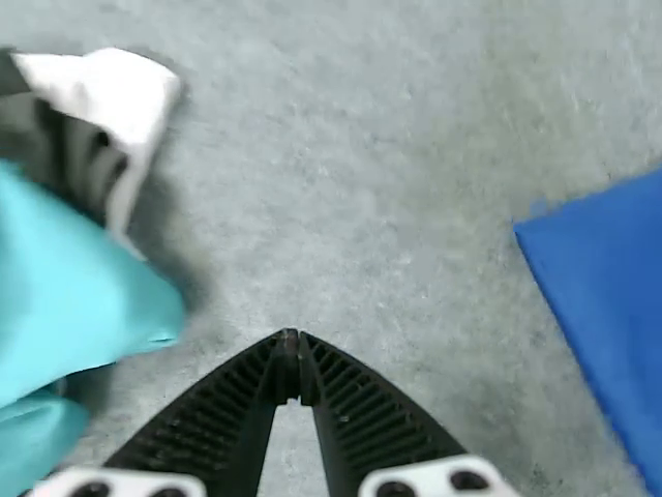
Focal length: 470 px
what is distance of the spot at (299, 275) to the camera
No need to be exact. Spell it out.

Twenty-five centimetres

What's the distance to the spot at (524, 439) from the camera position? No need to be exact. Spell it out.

Twenty-five centimetres

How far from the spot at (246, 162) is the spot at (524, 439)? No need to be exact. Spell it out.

Twenty-one centimetres

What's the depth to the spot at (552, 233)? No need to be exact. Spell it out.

Twenty-four centimetres

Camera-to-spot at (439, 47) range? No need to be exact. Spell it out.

Twenty-four centimetres

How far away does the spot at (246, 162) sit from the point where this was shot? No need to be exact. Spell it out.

Twenty-five centimetres

